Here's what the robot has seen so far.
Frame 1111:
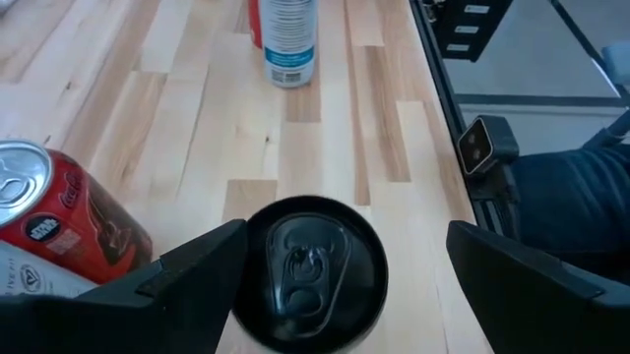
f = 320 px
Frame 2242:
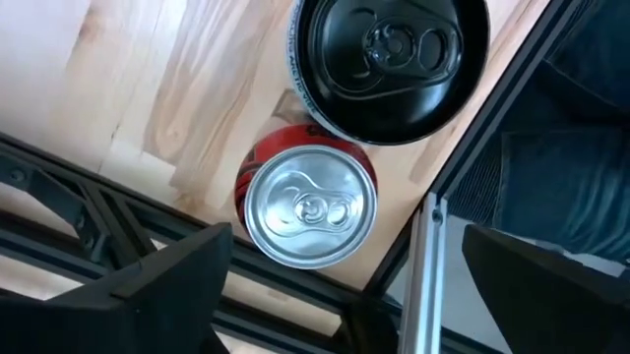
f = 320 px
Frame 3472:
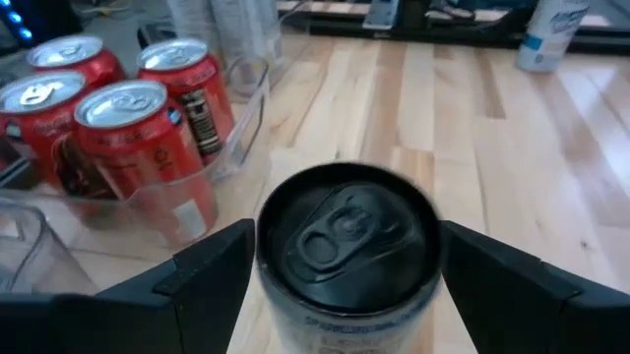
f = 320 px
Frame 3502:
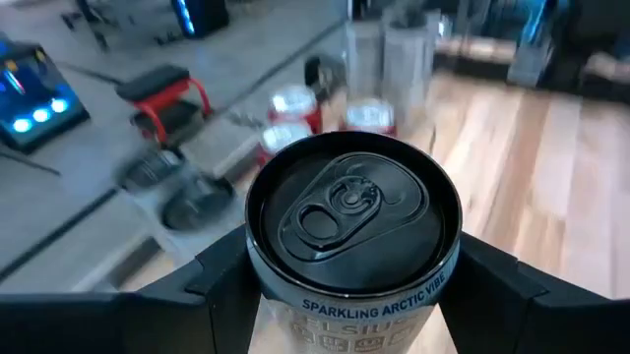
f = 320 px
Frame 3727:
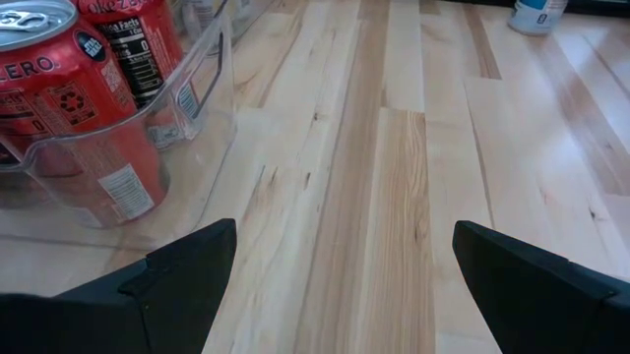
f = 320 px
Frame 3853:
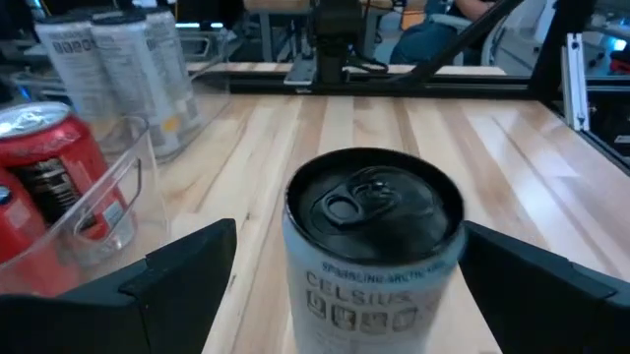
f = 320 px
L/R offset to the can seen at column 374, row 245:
right 5 mm
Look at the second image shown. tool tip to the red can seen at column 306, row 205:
25 mm
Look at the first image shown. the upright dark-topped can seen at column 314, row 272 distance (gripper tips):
22 mm
